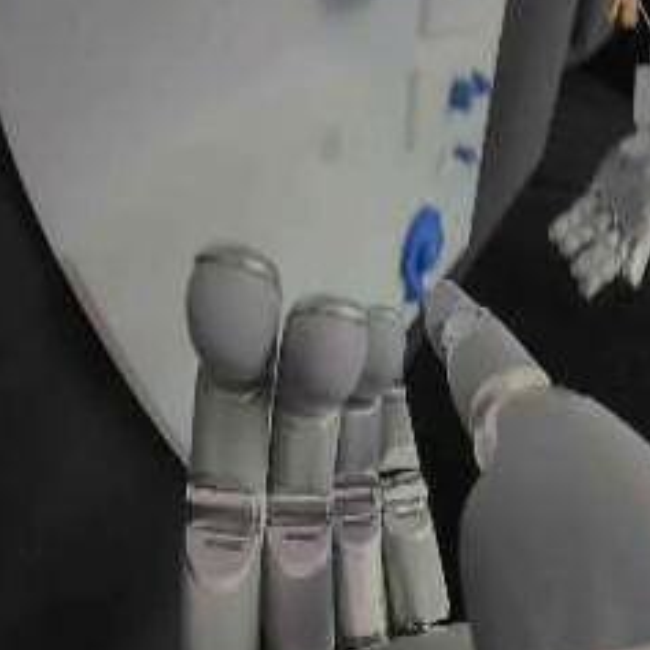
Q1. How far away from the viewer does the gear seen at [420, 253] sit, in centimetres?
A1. approximately 32.1 cm

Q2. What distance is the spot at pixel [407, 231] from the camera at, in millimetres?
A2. approximately 301 mm

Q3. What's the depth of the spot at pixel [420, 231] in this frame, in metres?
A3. approximately 0.303 m

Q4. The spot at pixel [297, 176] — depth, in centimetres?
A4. approximately 18.1 cm

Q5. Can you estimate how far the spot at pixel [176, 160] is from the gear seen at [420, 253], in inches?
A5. approximately 9.2 in

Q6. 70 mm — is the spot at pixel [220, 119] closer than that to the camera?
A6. no

